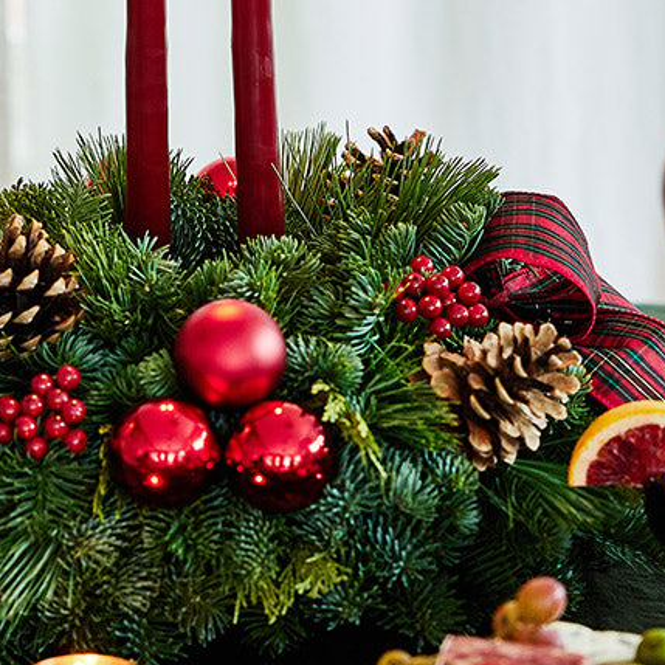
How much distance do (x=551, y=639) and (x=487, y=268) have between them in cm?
27

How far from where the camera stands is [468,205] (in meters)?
1.03

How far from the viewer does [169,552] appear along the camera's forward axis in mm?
900

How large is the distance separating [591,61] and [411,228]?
227 centimetres

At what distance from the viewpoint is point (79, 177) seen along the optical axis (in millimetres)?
1093

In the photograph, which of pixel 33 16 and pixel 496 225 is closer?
pixel 496 225

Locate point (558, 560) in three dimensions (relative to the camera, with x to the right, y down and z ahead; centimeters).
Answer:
(11, 11, 97)

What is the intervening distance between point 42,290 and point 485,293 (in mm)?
242

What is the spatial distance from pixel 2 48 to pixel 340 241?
2250 millimetres

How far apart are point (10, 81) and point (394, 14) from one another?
661mm

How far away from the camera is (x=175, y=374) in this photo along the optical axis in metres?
0.91

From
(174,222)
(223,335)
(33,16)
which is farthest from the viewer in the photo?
(33,16)

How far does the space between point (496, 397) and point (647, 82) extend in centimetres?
237

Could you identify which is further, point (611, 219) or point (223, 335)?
point (611, 219)

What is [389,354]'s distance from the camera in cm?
94

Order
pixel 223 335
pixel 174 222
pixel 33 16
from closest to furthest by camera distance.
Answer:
pixel 223 335 < pixel 174 222 < pixel 33 16

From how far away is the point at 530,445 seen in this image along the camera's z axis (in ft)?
3.04

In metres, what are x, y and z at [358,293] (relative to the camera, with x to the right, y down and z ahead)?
(0.01, -0.02, 0.94)

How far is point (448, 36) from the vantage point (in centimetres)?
317

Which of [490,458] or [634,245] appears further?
[634,245]

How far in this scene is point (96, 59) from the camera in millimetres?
3148

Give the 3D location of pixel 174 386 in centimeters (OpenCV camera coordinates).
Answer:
(-8, 3, 91)

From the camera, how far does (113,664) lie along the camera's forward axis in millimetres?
865
